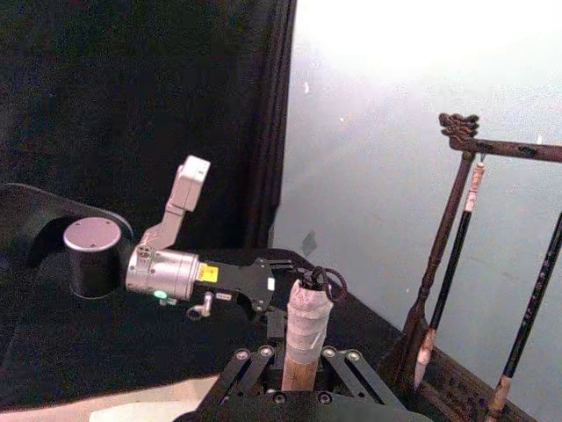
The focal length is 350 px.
Q1. I'm checking: the spot at (421, 65) further than 98 cm from the camera? True or false?
A1. False.

Q2. Of the two, the spot at (428, 89) and the spot at (513, 381), which one is farther back?
A2. The spot at (428, 89).

Q3. For this photo, is the spot at (173, 36) or the spot at (536, 309) closer to the camera?
A3. The spot at (536, 309).

Q4. please estimate depth for the spot at (269, 289)
[cm]
A4. 42.4 cm.

